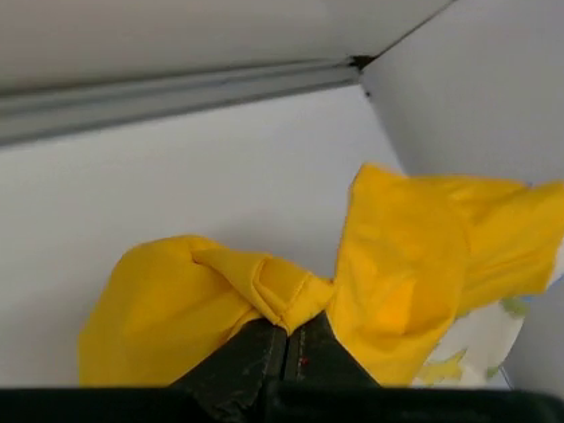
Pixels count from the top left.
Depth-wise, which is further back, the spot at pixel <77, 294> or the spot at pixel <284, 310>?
spot at pixel <77, 294>
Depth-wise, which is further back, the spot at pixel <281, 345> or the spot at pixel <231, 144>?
spot at pixel <231, 144>
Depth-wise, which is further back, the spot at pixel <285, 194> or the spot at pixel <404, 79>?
spot at pixel <404, 79>
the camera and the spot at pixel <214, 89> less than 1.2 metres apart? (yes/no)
yes
